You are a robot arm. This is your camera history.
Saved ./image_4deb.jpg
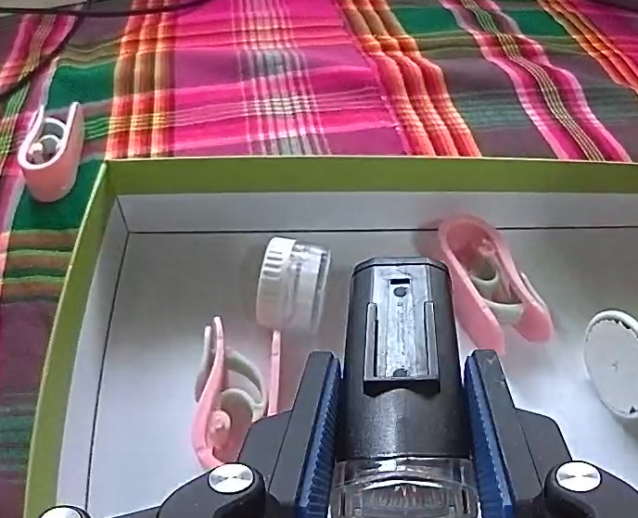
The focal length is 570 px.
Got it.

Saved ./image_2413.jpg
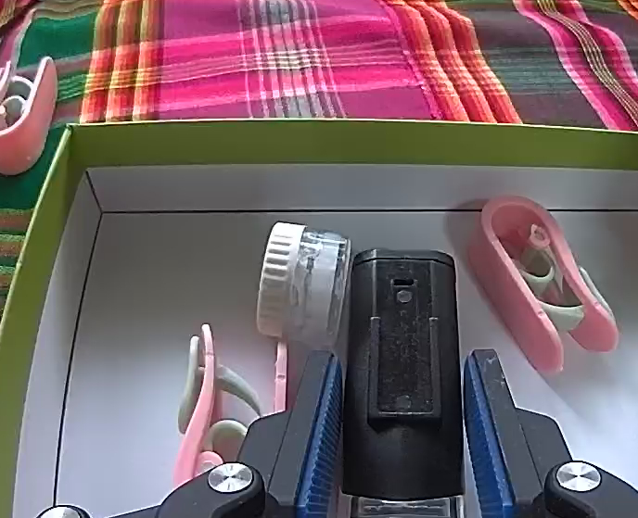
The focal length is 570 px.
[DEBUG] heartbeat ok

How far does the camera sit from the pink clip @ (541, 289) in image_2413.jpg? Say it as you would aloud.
Fourteen centimetres
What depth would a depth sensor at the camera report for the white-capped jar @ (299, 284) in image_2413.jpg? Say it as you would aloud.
Thirteen centimetres
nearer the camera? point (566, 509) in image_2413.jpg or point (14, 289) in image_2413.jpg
Point (566, 509) in image_2413.jpg
